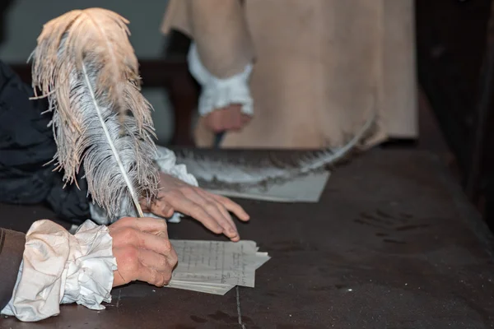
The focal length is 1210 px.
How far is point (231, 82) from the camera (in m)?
2.501
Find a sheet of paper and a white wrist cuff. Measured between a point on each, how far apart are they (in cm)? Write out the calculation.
Sheet of paper: at (285, 189), depth ≈ 215.7 cm
White wrist cuff: at (220, 86), depth ≈ 251.9 cm
Difference across the image ≈ 24.0 cm
Depth difference = 251.9 - 215.7 = 36.2 cm
Distance = √(difference across the image² + depth difference²) = √(24.0² + 36.2²) = 43.4 cm
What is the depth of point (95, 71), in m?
1.752
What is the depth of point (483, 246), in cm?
191.8
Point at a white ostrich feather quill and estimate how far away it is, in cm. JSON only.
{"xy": [96, 107], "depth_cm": 175.4}
